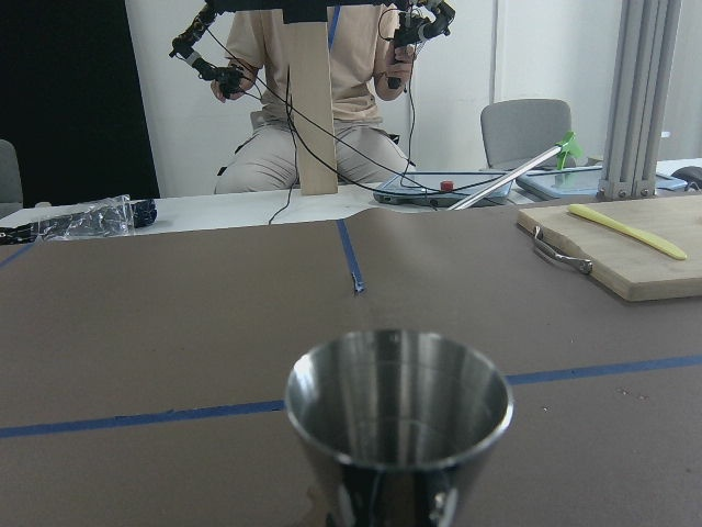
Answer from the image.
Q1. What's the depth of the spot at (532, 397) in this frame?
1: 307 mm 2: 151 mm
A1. 1

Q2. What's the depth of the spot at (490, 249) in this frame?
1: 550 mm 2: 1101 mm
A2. 1

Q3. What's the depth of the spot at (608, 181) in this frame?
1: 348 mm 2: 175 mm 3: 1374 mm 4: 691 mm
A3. 4

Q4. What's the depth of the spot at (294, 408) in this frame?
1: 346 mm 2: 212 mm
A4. 2

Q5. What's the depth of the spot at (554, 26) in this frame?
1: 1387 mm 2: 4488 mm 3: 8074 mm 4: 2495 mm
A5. 4

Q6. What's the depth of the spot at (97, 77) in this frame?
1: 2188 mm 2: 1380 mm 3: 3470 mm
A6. 1

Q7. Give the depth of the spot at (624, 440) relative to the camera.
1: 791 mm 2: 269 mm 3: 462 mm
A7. 2

